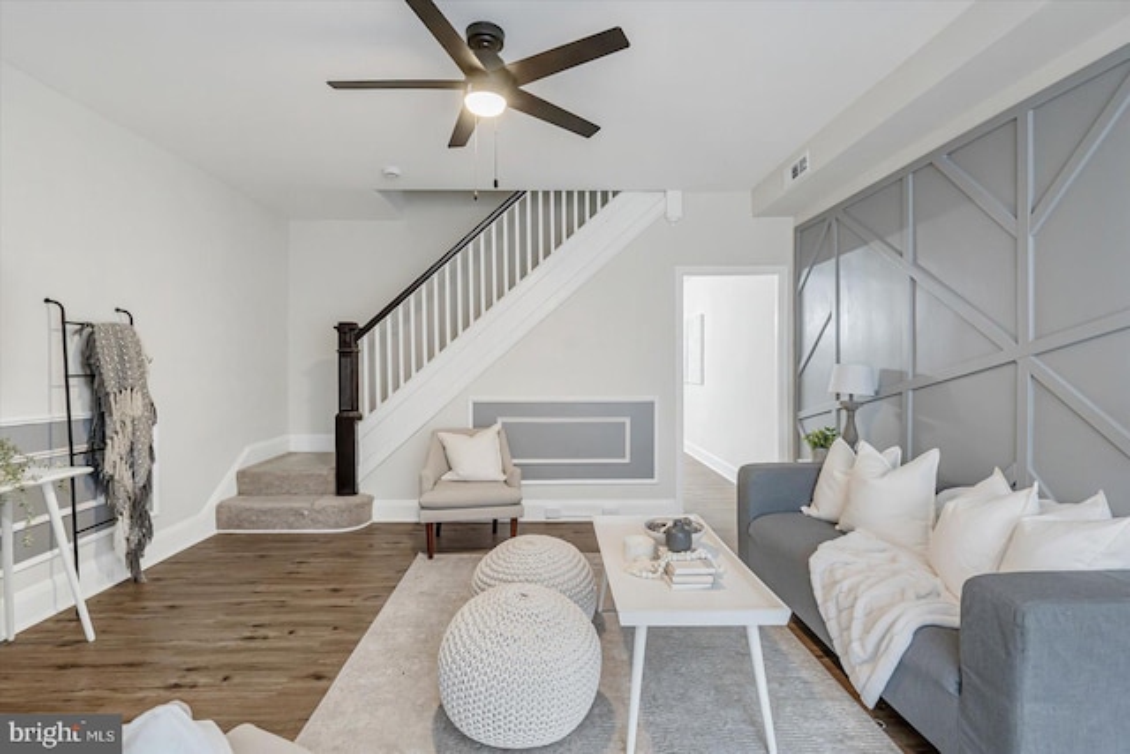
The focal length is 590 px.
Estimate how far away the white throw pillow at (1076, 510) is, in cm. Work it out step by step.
Opposite edges: (1039, 515), (1108, 502)
Actual span ≈ 23.5 cm
Span in pixels = √((1108 − 1039)² + (515 − 502)²) = 70 px
Depth = focal length × actual span / span in pixels = 590 × 23.5 / 70 = 198.1 cm
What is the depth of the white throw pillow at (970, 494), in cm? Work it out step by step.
Opposite edges: (937, 508), (1010, 485)
Actual span ≈ 30.6 cm
Span in pixels = √((1010 − 937)² + (508 − 485)²) = 77 px
Depth = focal length × actual span / span in pixels = 590 × 30.6 / 77 = 234.5 cm
